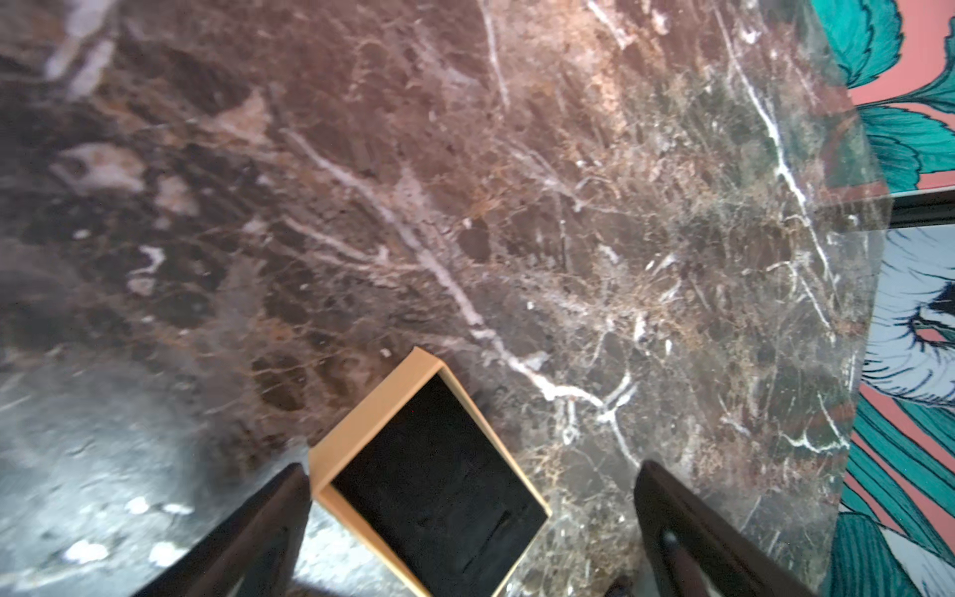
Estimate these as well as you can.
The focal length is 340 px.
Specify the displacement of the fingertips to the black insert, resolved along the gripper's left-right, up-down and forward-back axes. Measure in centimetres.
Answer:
Left: 1.1 centimetres / down: 1.9 centimetres / forward: 0.9 centimetres.
